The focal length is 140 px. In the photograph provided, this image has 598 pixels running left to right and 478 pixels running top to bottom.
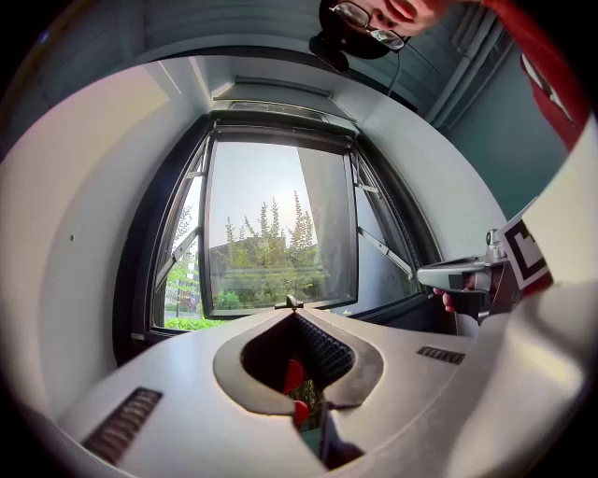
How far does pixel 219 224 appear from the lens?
1.716 ft

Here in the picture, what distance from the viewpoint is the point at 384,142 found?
0.502m

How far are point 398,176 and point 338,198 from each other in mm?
292

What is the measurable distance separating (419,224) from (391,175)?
0.225m

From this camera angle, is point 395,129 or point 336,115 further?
point 336,115

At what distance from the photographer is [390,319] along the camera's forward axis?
252mm

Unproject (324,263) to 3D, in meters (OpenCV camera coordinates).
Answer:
(0.124, 0.117, 0.637)

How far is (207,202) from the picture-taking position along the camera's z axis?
1.630 ft

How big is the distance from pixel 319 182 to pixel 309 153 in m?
0.163

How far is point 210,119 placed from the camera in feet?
1.411

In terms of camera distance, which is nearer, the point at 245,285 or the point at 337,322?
the point at 337,322

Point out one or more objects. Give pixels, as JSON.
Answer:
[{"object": "window", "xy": [272, 234]}, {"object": "dark bar", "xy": [281, 113]}]

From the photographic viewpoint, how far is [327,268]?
640 mm

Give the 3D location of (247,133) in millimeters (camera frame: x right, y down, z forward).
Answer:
(-224, -469, 524)

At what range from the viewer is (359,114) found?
0.616 meters

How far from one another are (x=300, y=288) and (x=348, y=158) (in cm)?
68.8

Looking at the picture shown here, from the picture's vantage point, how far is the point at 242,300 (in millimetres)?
534

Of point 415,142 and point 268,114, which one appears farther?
point 268,114
